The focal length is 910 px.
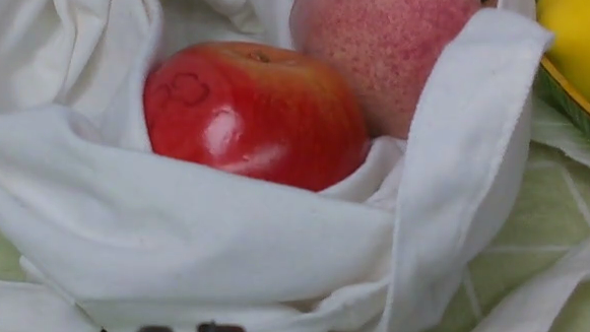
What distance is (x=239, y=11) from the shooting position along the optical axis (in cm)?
33.7

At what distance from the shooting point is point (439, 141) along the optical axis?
9.21 inches

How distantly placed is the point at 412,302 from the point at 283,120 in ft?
0.194

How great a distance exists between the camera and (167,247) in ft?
0.748

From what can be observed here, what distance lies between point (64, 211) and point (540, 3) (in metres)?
0.200

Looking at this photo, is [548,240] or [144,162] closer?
[144,162]

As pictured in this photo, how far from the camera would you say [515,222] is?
32.4 cm

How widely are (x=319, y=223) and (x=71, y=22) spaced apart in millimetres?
115

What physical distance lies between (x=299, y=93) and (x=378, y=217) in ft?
0.158

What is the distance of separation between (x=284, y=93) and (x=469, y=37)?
0.051 m

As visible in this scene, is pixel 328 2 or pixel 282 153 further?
pixel 328 2

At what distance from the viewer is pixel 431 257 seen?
234mm

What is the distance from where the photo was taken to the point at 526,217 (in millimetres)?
326

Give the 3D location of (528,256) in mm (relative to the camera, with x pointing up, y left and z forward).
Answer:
(-30, -75, 314)

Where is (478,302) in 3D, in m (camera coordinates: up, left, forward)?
(-0.043, -0.057, 0.299)

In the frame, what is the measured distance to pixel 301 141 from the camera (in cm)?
25.5

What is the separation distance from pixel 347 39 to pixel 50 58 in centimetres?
9.5

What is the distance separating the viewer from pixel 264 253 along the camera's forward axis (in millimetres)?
228

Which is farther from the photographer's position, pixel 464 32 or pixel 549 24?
pixel 549 24

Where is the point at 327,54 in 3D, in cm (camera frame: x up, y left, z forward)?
(3.6, -1.0, 29.5)

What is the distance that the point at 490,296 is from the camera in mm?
301
